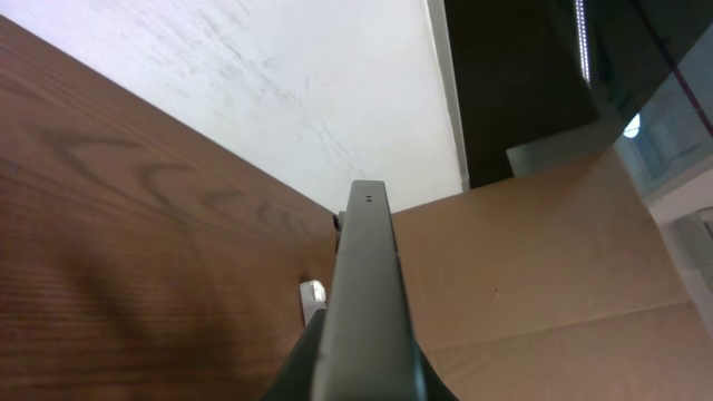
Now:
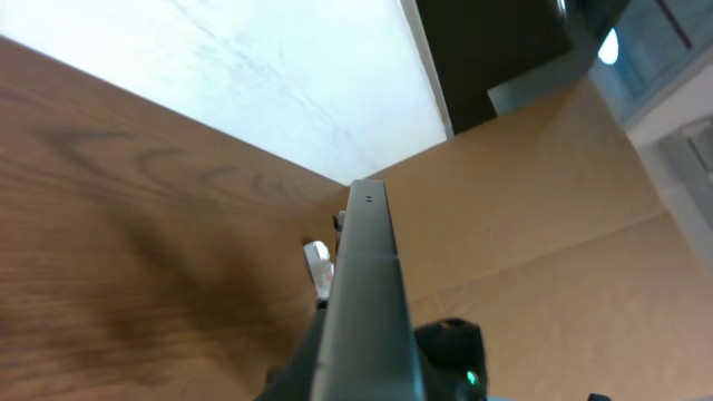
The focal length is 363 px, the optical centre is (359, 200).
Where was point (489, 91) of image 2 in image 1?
[508, 151]
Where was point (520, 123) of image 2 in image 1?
[540, 185]
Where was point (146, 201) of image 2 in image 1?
[140, 216]
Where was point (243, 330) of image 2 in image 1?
[219, 372]
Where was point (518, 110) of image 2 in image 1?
[539, 172]
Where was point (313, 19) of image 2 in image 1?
[345, 54]
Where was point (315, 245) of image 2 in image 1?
[312, 285]
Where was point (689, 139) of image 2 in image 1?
[705, 224]
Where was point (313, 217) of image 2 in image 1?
[314, 254]
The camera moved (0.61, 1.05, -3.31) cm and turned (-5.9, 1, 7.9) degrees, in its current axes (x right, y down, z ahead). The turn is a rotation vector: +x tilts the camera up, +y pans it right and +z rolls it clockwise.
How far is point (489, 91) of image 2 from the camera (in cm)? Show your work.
Same point in image 1: (508, 151)
Lens distortion: small
Without the rotation = (508, 151) rotated by (5.9, -1, -7.9) degrees = (493, 93)
Parallax in x = 493 − 489 = 4 px, too small to triangulate
Depth ≈ 100.7 cm
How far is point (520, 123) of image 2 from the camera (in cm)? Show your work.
Same point in image 1: (540, 185)
Lens distortion: small
Without the rotation = (540, 185) rotated by (5.9, -1, -7.9) degrees = (528, 123)
Parallax in x = 528 − 520 = 8 px, too small to triangulate
Depth ≈ 101.6 cm
